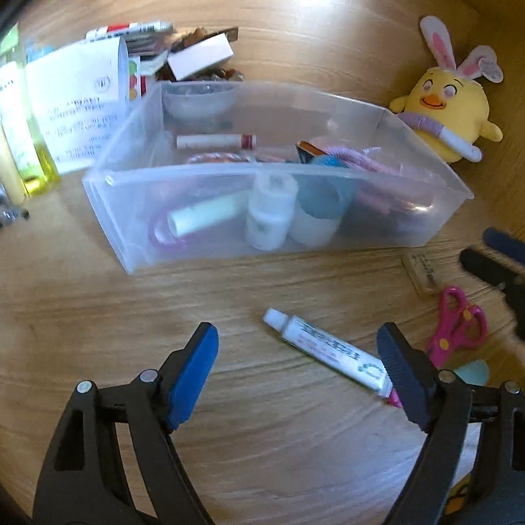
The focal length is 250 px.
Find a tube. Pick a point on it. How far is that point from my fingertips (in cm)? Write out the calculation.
Where the fingertips would meet: at (297, 327), depth ~ 13.1 cm
Tube: at (328, 349), depth ~ 12.8 cm
Forward = object depth - fingertip depth = 12.8 - 13.1 = -0.3 cm
Right of the fingertips ~ 1.7 cm
Down from the fingertips ~ 1.3 cm
Straight-line distance = sqrt(forward**2 + right**2 + down**2) = sqrt((-0.3)**2 + 1.7**2 + 1.3**2) = 2.2 cm
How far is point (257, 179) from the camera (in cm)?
11.1
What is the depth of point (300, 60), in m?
0.28
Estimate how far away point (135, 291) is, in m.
0.13
